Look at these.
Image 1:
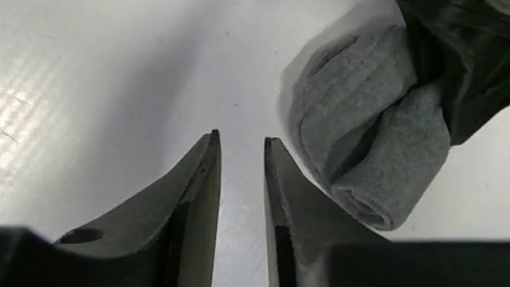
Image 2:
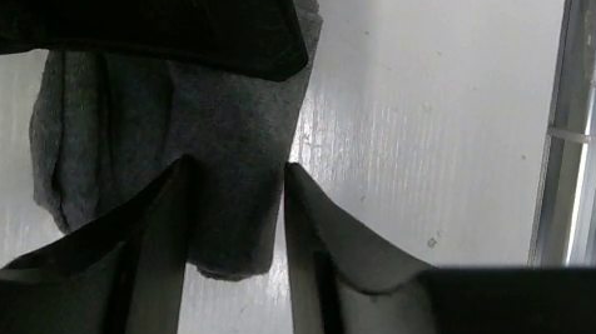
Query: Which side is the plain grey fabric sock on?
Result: Left.
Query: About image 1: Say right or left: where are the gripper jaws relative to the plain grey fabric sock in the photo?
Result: Left.
